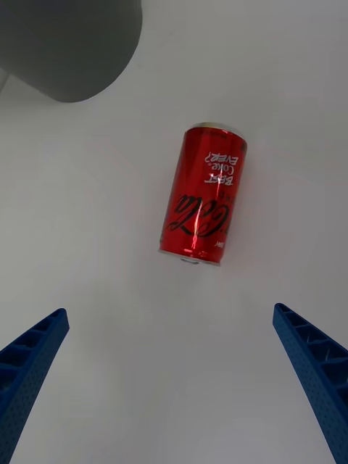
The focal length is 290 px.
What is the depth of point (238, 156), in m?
0.22
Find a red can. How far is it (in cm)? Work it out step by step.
Location: (204, 189)
Opposite edges: (188, 260), (219, 125)
Size in the image = sqrt((219 - 188)^2 + (260 - 125)^2) = 139 px
True size: about 10.3 cm
Distance from the camera = focal length * true size / size in the image = 290 * 10.3 / 139 = 21.5 cm
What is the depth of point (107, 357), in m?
0.28
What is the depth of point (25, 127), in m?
0.36
